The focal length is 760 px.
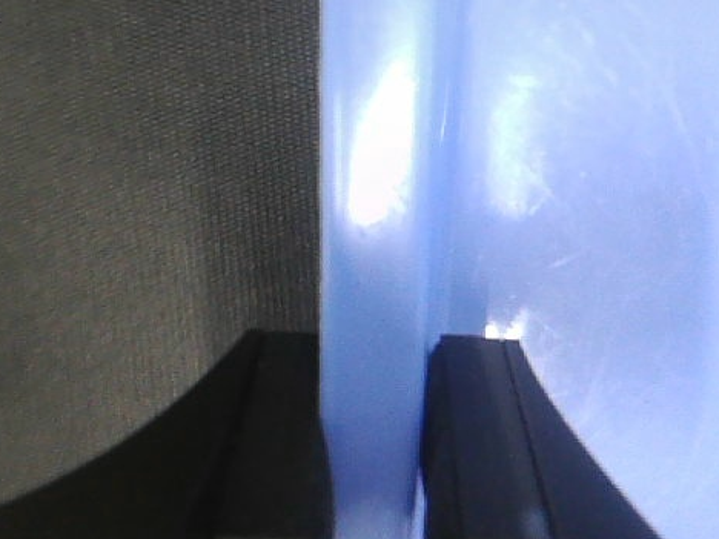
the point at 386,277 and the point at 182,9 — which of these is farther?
the point at 182,9

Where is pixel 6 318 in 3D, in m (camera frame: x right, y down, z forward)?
(-0.101, 0.014, 0.221)

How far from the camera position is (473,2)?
132 mm

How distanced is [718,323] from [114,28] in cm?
16.3

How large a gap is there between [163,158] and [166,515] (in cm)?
15.3

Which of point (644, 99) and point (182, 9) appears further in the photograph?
point (182, 9)

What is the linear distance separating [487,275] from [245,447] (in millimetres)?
78

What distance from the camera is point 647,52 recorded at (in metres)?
0.135

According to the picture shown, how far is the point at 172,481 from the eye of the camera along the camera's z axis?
0.237ft

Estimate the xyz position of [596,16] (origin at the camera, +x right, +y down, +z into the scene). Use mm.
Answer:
(42, -45, 133)

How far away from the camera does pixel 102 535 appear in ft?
0.207

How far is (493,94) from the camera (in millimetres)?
137

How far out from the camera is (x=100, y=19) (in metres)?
0.200

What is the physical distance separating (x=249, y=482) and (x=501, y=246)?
0.083 m

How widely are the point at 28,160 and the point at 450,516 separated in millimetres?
175

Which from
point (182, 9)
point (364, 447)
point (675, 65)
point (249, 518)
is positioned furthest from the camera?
point (182, 9)

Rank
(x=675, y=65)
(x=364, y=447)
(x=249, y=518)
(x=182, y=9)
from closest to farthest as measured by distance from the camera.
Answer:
1. (x=249, y=518)
2. (x=364, y=447)
3. (x=675, y=65)
4. (x=182, y=9)

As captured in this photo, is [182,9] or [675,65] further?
[182,9]

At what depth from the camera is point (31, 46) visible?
20.3 centimetres

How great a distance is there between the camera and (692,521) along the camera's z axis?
160 millimetres

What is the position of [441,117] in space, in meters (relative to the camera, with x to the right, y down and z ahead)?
(0.015, -0.028, 0.136)

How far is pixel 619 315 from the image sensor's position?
5.96 inches

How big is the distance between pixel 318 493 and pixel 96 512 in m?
0.024
